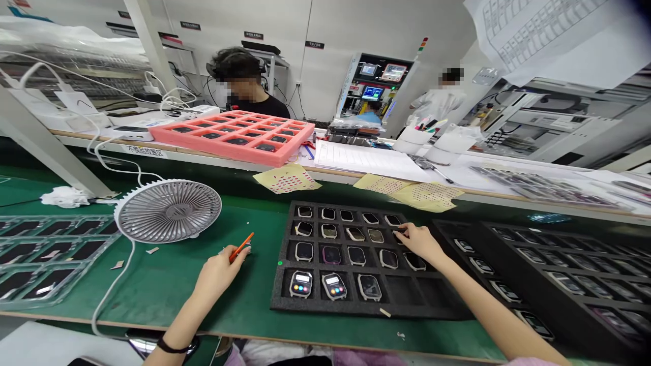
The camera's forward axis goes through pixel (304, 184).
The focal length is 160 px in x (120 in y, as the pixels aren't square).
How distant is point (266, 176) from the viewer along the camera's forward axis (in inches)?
16.48

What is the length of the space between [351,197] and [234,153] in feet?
2.23

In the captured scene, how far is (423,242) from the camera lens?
14.14 inches

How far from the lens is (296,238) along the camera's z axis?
38.9cm

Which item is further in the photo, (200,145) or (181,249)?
(181,249)

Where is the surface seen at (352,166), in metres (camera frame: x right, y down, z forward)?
(0.119, -0.058, 0.403)

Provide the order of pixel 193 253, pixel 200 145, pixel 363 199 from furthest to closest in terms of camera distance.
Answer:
pixel 363 199, pixel 193 253, pixel 200 145

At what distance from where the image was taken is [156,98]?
52.3 centimetres

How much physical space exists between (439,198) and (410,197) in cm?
7.2

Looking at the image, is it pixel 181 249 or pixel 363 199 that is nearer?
pixel 181 249

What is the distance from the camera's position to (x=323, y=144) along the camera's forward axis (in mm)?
505

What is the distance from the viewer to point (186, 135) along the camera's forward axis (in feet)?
1.15

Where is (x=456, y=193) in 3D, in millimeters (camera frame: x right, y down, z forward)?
(390, 33, 416)

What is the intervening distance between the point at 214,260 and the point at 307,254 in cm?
18.7

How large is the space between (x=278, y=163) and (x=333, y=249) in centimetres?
28.9

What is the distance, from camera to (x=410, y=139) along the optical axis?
0.54m

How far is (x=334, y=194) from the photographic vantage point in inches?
33.36

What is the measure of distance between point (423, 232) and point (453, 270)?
0.10 m

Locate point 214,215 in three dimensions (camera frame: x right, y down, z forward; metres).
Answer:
(-0.218, 0.101, 0.391)

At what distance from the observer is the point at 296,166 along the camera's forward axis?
37.3 centimetres

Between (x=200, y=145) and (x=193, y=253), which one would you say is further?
(x=193, y=253)

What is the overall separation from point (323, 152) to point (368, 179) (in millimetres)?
154

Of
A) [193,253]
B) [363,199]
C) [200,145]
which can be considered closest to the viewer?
[200,145]
